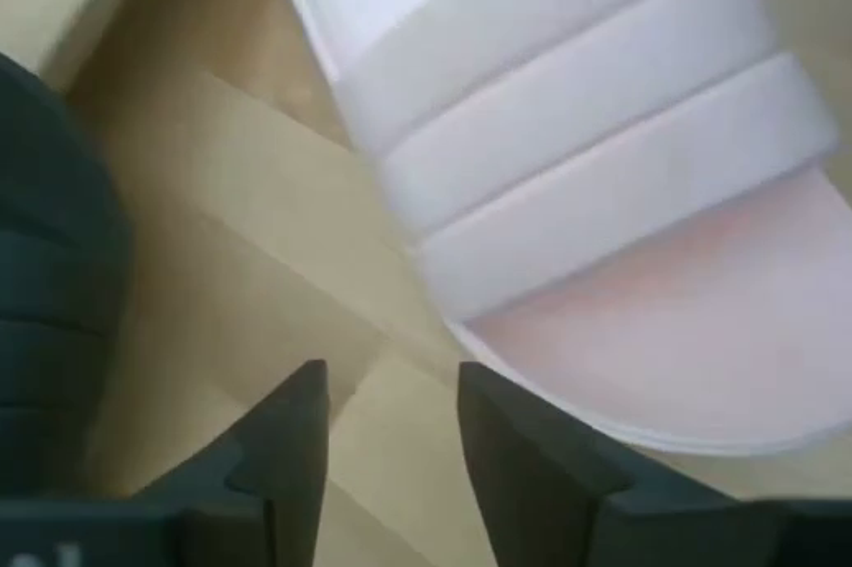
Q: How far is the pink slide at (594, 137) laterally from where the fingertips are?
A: 1.6 inches right
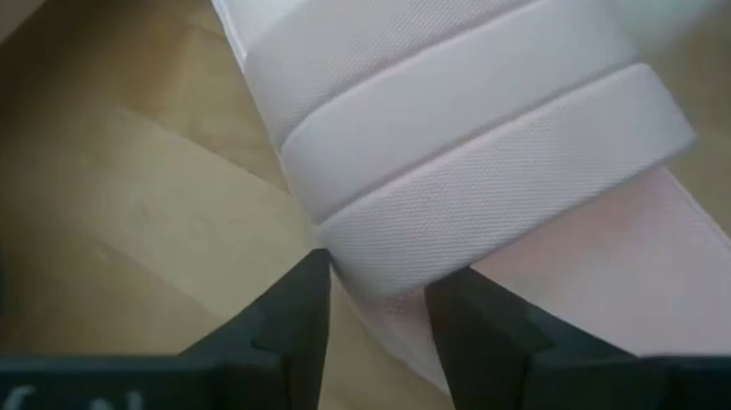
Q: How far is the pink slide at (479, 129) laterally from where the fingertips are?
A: 0.7 inches right
